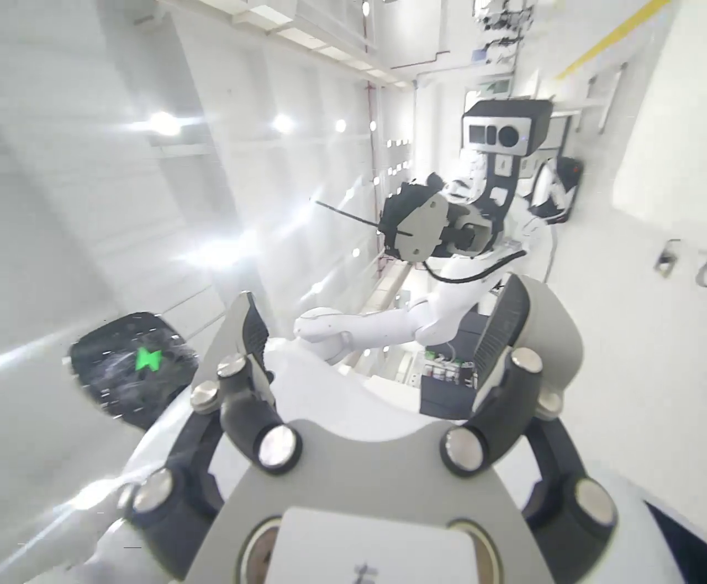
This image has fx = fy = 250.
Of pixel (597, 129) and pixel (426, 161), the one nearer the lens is pixel (597, 129).
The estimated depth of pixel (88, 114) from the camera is 6.8 feet.
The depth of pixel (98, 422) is 8.9 feet.
